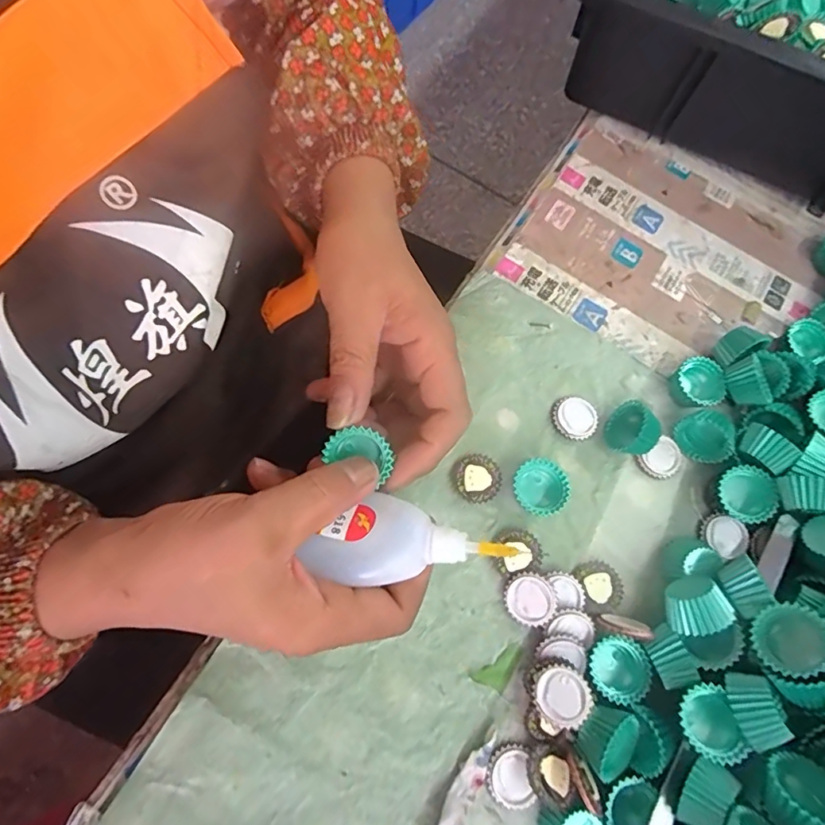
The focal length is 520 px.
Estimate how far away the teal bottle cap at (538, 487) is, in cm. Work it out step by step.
Endpoints: (540, 457), (540, 516)
Physical size ≈ 3.5 cm
Size in the image = 516 − 457 = 59 px
Distance = focal length × physical size / size in the image = 520 × 3.5 / 59 = 30.8 cm
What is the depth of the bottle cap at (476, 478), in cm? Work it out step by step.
Endpoints: (451, 478), (501, 478)
Physical size ≈ 3.0 cm
Size in the image = 501 − 451 = 50 px
Distance = focal length × physical size / size in the image = 520 × 3.0 / 50 = 31.2 cm
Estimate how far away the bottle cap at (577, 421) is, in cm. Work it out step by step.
Endpoints: (550, 417), (598, 417)
Physical size ≈ 3.0 cm
Size in the image = 598 − 550 = 48 px
Distance = focal length × physical size / size in the image = 520 × 3.0 / 48 = 32.5 cm
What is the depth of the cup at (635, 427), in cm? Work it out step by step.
Endpoints: (602, 431), (661, 431)
Physical size ≈ 3.6 cm
Size in the image = 661 − 602 = 59 px
Distance = focal length × physical size / size in the image = 520 × 3.6 / 59 = 31.7 cm
